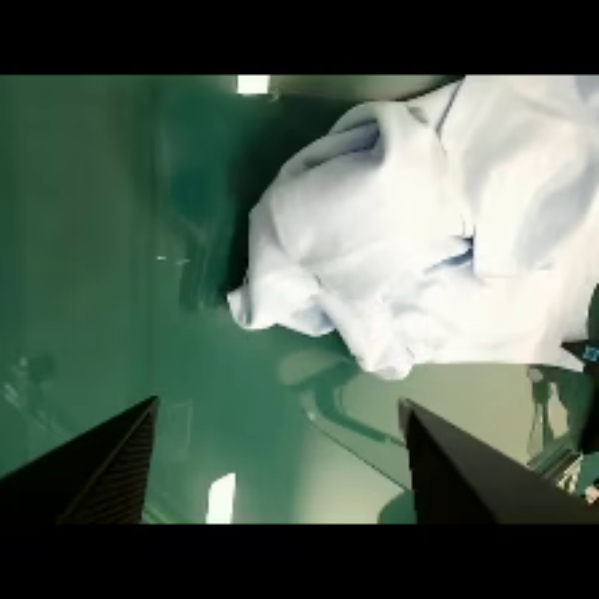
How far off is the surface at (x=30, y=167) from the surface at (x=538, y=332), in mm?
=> About 509 mm
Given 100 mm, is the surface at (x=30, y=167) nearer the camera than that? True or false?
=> False
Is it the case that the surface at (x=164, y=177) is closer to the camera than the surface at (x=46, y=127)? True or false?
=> False
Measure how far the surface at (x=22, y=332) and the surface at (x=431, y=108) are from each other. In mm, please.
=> About 258 mm
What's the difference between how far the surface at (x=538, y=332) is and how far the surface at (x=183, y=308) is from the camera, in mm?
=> About 307 mm
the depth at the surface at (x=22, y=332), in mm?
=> About 248 mm
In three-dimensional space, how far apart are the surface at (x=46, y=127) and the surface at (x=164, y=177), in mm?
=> About 55 mm
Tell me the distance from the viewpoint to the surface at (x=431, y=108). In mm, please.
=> About 372 mm
